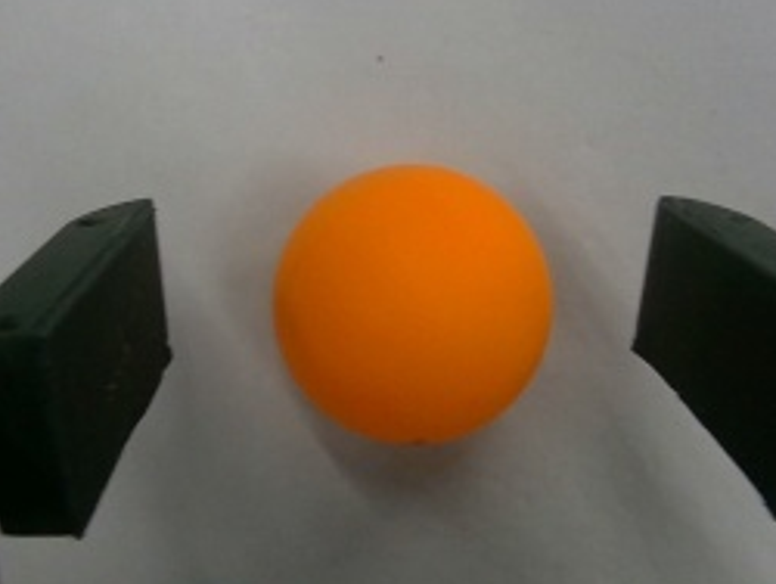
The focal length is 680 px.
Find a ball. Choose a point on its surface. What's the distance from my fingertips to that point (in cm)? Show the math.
Where the fingertips would meet: at (408, 306), depth ~ 11.2 cm
Ball: at (414, 302), depth ~ 8.7 cm
Forward = object depth - fingertip depth = 8.7 - 11.2 = -2.5 cm
Right of the fingertips ~ -0.1 cm
Down from the fingertips ~ -0.2 cm
Total distance = sqrt(forward**2 + right**2 + down**2) = sqrt((-2.5)**2 + (-0.1)**2 + (-0.2)**2) = 2.5 cm
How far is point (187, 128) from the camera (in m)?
0.12
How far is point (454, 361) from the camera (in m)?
0.09
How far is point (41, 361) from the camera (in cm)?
6.3
